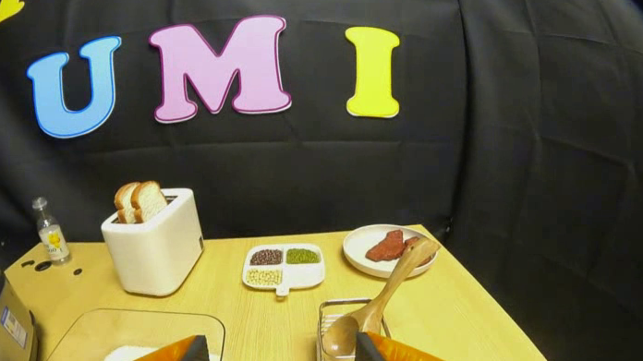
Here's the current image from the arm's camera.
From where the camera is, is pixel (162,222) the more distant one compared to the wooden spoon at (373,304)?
Yes.
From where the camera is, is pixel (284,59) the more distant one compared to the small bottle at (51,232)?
Yes.
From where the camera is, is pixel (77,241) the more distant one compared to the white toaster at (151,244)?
Yes.
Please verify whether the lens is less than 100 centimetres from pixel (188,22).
Yes.
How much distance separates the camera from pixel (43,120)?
0.520 metres.
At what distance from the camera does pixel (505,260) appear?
0.830 metres.
